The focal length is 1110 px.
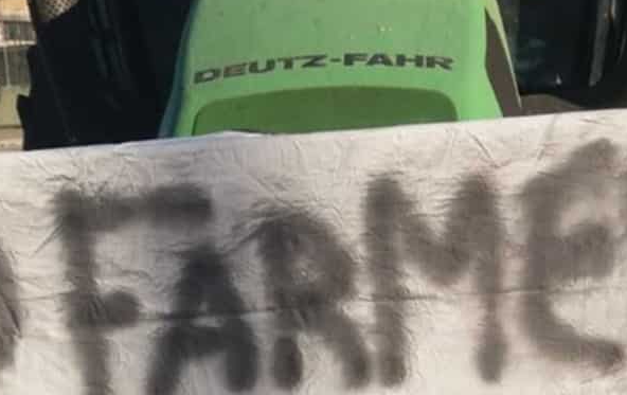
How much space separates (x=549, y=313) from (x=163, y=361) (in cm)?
65

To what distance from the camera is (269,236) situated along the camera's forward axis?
6.02ft

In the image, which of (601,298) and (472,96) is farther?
(472,96)

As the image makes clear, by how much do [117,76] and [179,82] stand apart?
114 cm

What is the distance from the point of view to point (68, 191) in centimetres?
184

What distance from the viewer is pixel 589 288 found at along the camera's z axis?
6.04 ft

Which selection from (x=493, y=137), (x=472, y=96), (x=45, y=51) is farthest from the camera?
(x=45, y=51)

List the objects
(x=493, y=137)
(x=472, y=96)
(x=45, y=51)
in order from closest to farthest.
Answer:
1. (x=493, y=137)
2. (x=472, y=96)
3. (x=45, y=51)

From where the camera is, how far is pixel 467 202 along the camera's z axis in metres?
1.82

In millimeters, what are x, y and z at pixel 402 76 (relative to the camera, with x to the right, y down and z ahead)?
(177, -239, 2188)

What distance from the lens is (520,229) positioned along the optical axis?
183 centimetres

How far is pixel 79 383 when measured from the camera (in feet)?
6.18

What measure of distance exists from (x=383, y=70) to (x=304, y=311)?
59cm

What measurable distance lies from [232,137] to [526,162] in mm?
485

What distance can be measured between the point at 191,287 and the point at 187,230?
3.8 inches

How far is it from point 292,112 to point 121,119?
129 centimetres

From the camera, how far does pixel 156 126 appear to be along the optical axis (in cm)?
335

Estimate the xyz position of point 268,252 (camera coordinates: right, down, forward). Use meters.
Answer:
(-0.07, 0.09, 1.83)

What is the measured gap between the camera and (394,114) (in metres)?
2.14

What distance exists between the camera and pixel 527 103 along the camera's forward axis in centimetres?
300

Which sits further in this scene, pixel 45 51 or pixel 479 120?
pixel 45 51

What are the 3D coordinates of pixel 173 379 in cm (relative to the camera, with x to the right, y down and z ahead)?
(-24, 31, 188)

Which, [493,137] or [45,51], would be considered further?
[45,51]
